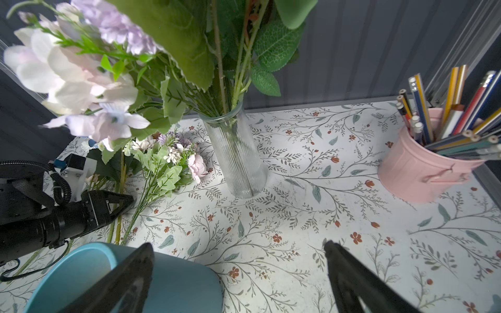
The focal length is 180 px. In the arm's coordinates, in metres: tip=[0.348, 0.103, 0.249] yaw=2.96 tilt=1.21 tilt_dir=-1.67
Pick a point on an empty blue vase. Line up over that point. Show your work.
Empty blue vase: pixel (81, 276)
Spot straight below the gripper: (274, 300)
Offset right in the picture ≈ -0.153 m
Offset up in the picture ≈ 0.000 m
Picture right, in the arm's axes = (cos(yaw), sin(yaw)) = (cos(2.96), sin(2.96)) = (-0.984, 0.181)
Picture up, in the arm's axes = (-sin(yaw), cos(yaw)) = (-0.181, -0.984)
Move = offset right × picture right + offset up × picture up = -0.153 × (-0.984, 0.181) + 0.000 × (-0.181, -0.984) = (0.151, -0.028) m
New position = tip + move = (0.348, 0.103) + (0.151, -0.028) = (0.499, 0.075) m
Distance to move = √(0.151² + (-0.028)²) = 0.154 m
Lined up before the move (within 0.02 m)? 0.154 ≥ 0.02, so no
